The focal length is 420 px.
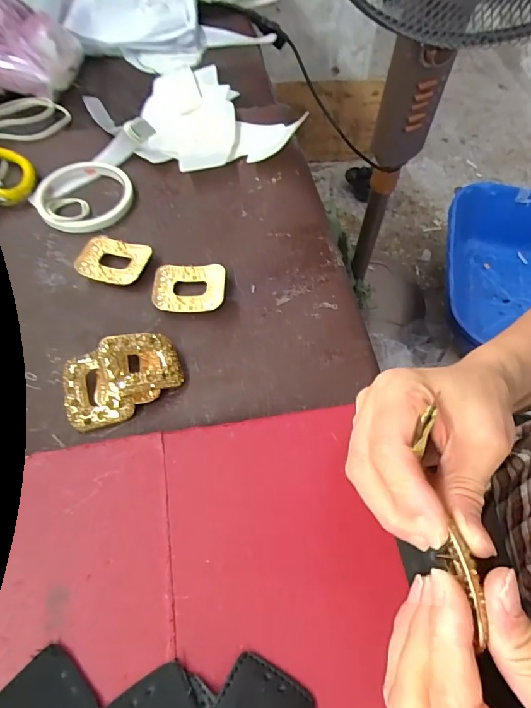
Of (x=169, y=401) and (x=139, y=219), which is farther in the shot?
(x=139, y=219)

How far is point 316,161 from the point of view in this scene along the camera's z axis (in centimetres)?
156.1

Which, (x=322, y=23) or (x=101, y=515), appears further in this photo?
(x=322, y=23)

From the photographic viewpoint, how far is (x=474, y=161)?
154.3 centimetres

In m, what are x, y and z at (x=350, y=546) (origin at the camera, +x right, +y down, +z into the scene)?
(0.048, 0.110, 0.241)

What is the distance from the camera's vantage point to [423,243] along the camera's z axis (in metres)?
1.345

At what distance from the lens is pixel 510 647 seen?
152 millimetres

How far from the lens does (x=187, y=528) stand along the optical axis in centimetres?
25.1

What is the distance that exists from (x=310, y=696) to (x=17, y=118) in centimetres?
63.0

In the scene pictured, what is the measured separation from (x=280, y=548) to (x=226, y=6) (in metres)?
0.758

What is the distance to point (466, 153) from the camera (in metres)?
1.556

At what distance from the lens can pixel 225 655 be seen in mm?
218

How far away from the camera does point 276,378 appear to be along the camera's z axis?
1.042 feet

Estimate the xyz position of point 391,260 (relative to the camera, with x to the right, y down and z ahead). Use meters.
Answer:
(0.387, -0.287, 1.290)

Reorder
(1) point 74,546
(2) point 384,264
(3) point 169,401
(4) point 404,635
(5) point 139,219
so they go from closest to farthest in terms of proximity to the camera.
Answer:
(4) point 404,635
(1) point 74,546
(3) point 169,401
(5) point 139,219
(2) point 384,264

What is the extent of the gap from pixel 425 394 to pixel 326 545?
0.108m

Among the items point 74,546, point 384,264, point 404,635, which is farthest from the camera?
point 384,264

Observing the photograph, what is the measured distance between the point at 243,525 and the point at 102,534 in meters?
0.083

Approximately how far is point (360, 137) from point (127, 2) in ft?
3.533

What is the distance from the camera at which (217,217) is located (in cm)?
40.9

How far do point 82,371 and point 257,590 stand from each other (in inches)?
7.42

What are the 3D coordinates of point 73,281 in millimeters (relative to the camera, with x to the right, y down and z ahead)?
(-166, -62, 364)
